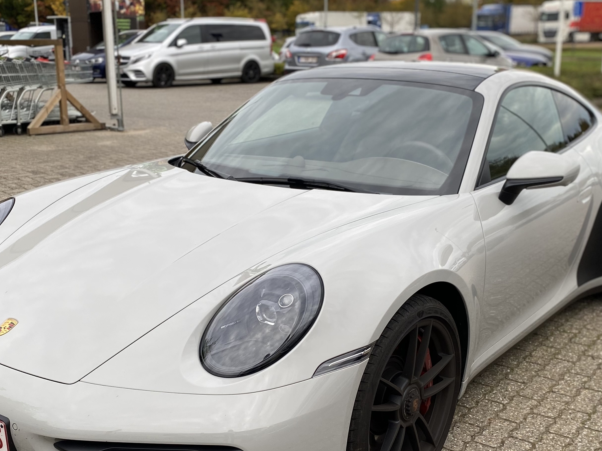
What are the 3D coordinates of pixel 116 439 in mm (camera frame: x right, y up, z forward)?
(-491, -568, 1967)

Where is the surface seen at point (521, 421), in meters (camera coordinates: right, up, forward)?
(0.94, -0.84, 3.23)

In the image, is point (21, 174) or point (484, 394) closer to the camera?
point (484, 394)

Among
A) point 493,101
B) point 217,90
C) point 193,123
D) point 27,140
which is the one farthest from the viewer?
point 217,90

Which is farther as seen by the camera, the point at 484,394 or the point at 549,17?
the point at 549,17

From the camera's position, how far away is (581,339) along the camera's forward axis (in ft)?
13.6

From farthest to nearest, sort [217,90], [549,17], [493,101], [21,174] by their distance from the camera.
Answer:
[549,17] > [217,90] > [21,174] > [493,101]

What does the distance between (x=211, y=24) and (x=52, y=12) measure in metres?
52.1

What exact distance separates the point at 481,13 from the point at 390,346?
232 feet

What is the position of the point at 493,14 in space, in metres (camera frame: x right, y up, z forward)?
(17.19, 18.83, 69.18)

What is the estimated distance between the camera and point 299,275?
91.3 inches

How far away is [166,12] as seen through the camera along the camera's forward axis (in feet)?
263

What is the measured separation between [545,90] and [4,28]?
3899 cm

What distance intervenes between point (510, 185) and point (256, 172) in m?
1.05

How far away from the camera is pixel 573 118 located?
4284 mm

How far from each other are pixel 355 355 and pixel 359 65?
6.67ft

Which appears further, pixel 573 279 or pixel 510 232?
pixel 573 279

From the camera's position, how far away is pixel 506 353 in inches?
144

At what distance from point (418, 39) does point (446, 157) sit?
1361 centimetres

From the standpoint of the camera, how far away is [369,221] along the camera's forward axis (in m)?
2.66

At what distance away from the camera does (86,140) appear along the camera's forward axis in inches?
416

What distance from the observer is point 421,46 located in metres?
16.1

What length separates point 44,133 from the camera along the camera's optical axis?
11028mm
